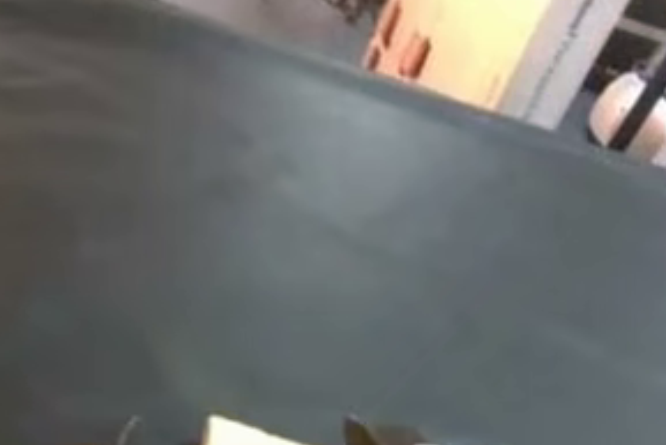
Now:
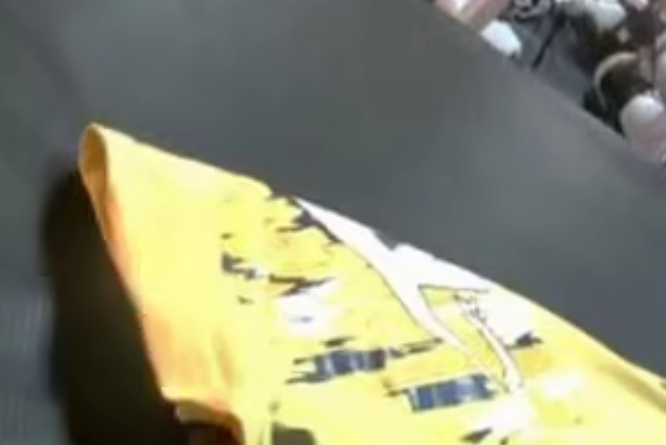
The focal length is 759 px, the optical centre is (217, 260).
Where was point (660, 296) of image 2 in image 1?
out of view
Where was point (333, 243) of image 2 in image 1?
out of view
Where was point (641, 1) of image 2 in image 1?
out of view
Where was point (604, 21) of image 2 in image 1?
out of view
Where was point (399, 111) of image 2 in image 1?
[603, 302]
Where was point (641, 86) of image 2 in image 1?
out of view
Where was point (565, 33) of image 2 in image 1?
out of view
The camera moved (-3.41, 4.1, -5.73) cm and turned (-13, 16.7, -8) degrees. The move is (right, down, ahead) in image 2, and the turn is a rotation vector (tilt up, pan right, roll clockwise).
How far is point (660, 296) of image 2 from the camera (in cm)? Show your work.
In image 1: out of view, so can't triangulate
Depth ≈ 54.5 cm
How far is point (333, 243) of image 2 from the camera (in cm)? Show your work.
In image 1: out of view, so can't triangulate
Depth ≈ 30.5 cm
